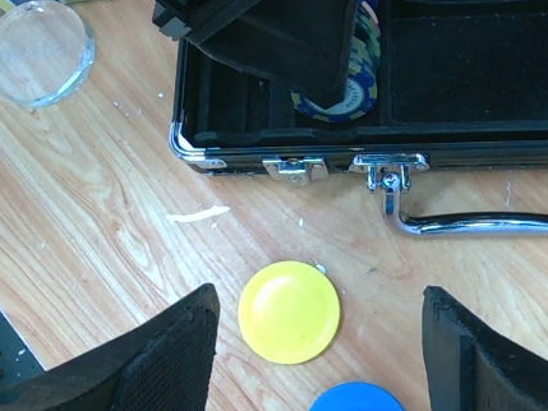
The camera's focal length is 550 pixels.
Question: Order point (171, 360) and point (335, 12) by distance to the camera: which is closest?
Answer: point (171, 360)

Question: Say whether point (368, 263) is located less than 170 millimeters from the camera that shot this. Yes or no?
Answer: no

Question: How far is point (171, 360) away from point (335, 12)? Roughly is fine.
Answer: 145 millimeters

